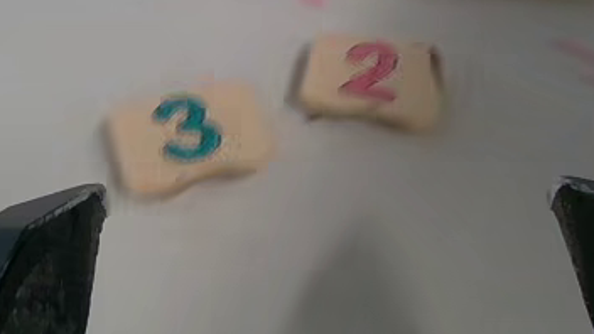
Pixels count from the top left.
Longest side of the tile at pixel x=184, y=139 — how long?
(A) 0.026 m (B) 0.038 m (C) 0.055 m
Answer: (B) 0.038 m
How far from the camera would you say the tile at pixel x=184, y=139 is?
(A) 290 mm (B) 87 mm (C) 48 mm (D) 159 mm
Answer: (D) 159 mm
